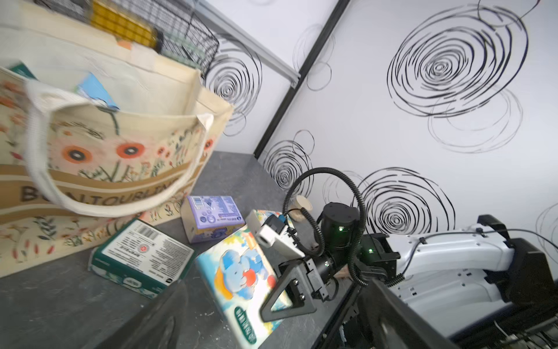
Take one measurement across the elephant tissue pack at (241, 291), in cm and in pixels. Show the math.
True span: about 8.8 cm
Endpoints: (217, 305), (274, 273)
Span in pixels = sqrt((274 - 217)^2 + (305 - 273)^2) = 65 px
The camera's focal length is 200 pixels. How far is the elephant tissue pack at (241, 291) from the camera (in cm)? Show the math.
Depth = focal length * true span / span in pixels = 200 * 8.8 / 65 = 27.1 cm
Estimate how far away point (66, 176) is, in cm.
23.3
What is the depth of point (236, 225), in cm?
51.8
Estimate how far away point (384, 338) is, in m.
0.080
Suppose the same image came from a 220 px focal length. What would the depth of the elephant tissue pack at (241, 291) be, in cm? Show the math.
Depth = focal length * true span / span in pixels = 220 * 8.8 / 65 = 29.8 cm
